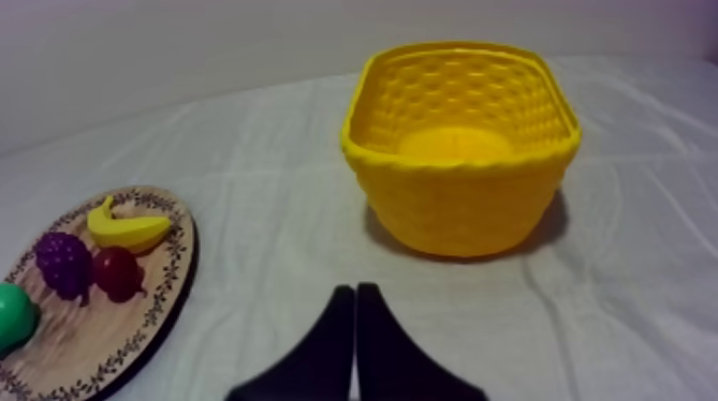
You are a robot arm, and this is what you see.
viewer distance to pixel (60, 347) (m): 0.315
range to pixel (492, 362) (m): 0.262
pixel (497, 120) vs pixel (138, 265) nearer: pixel (138, 265)
